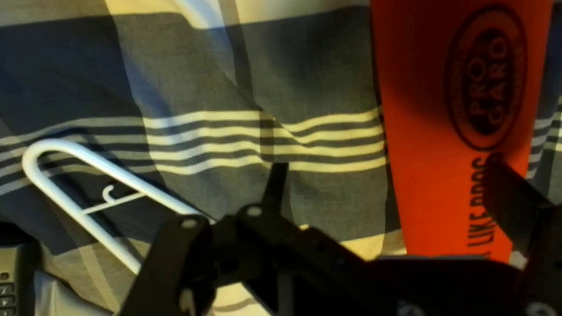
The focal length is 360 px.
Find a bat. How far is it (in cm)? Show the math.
Location: (434, 123)
Endpoints: (383, 111), (536, 111)
Size in the image = 536 - 383 = 153 px
Actual size ≈ 7.6 cm
Depth = focal length · actual size / size in the image = 360 · 7.6 / 153 = 17.9 cm
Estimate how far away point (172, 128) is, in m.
0.222
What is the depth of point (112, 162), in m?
0.230
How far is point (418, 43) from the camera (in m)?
0.165
